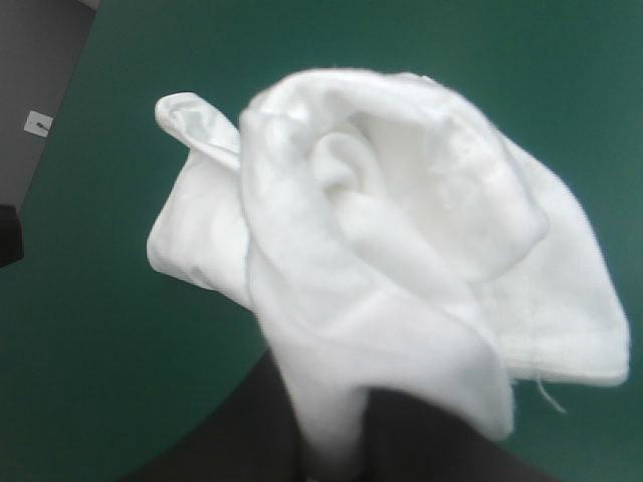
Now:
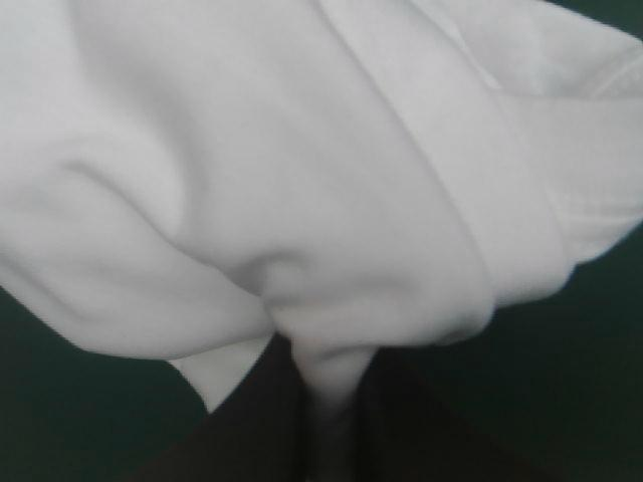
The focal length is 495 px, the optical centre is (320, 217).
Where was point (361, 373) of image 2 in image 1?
on the gripper
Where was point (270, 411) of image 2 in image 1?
on the gripper
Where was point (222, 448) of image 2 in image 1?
on the gripper
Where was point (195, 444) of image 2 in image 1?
on the gripper
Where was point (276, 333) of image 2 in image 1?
on the gripper
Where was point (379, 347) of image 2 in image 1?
on the gripper
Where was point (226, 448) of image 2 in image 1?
on the gripper
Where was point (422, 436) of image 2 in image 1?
on the gripper
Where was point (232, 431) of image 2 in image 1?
on the gripper
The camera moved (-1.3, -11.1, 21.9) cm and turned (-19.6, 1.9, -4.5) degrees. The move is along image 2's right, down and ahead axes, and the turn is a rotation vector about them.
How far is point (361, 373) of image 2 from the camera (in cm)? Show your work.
Match in image 1: it moves with the camera, so can't triangulate
Depth ≈ 9.1 cm
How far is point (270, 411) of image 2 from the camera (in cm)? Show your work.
Match in image 1: it moves with the camera, so can't triangulate
Depth ≈ 7.7 cm
